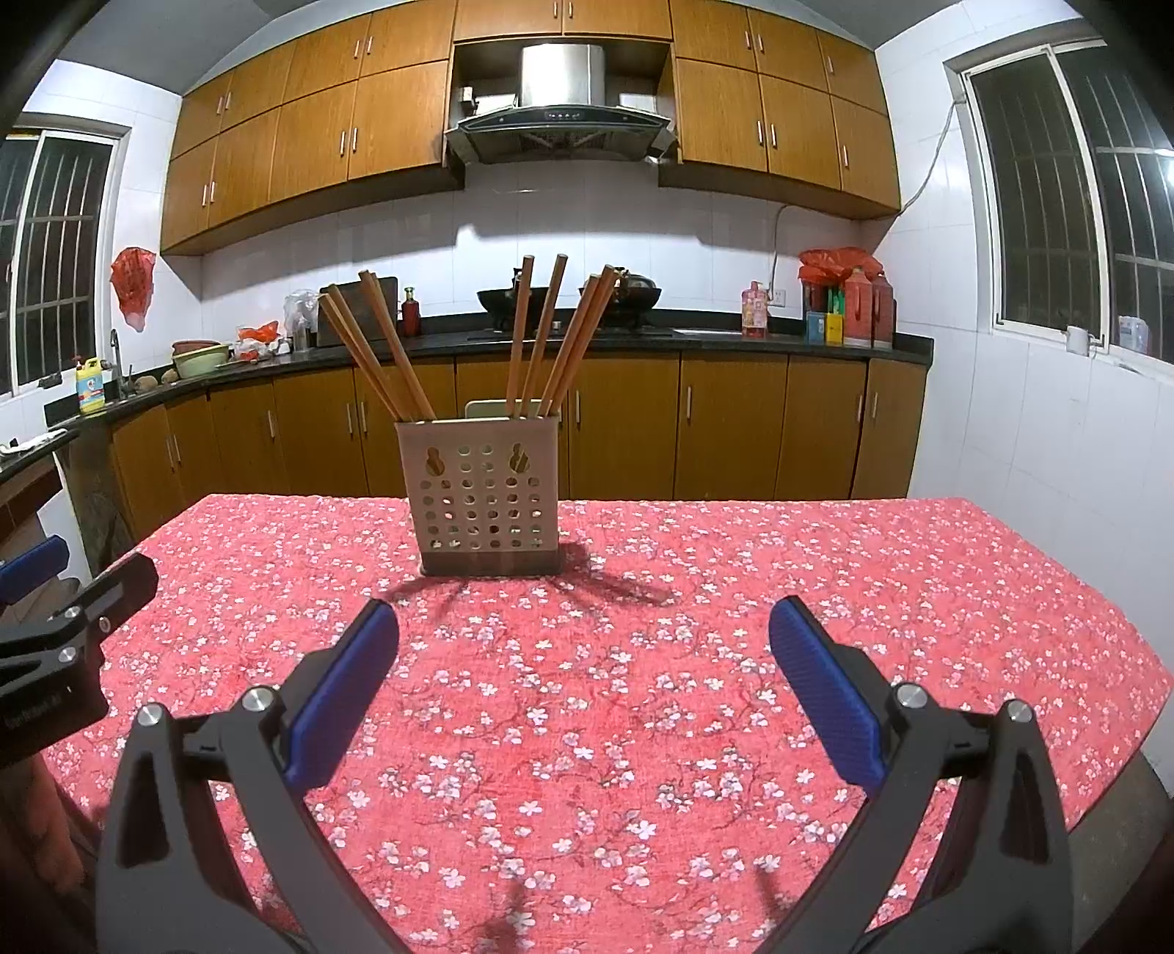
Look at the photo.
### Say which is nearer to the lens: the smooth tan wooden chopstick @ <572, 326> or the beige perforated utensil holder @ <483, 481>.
The smooth tan wooden chopstick

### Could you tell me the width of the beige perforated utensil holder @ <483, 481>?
5.0 inches

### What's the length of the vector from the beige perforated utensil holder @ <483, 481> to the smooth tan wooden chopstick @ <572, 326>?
5.7 inches

